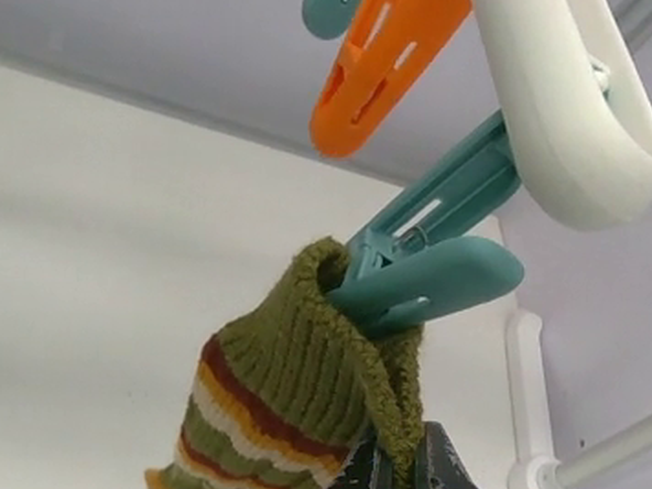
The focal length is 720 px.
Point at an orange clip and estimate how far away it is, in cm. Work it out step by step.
Pixel: (414, 6)
Edges: (349, 30), (424, 67)
Size in pixels = √((424 - 349)² + (67 - 30)²) = 84 px
Actual size ≈ 2.0 cm
Depth = focal length · actual size / size in pixels = 720 · 2.0 / 84 = 17.1 cm
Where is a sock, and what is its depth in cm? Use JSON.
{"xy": [292, 387], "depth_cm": 15.0}
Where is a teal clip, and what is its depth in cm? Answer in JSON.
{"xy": [414, 271], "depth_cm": 12.6}
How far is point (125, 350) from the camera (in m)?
0.504
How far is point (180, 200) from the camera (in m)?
0.593
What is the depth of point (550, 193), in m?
0.111
